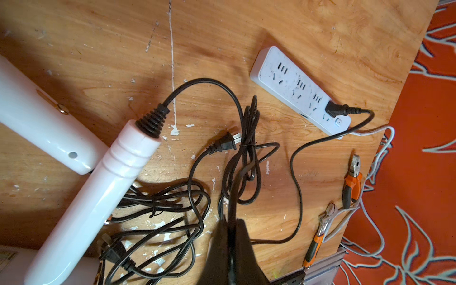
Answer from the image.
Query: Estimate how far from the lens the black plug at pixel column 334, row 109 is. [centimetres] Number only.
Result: 26.0
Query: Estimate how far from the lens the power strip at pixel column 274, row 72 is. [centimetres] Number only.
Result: 21.1
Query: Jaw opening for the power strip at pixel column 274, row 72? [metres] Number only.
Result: 0.050
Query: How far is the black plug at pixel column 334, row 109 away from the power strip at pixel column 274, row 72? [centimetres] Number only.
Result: 12.7
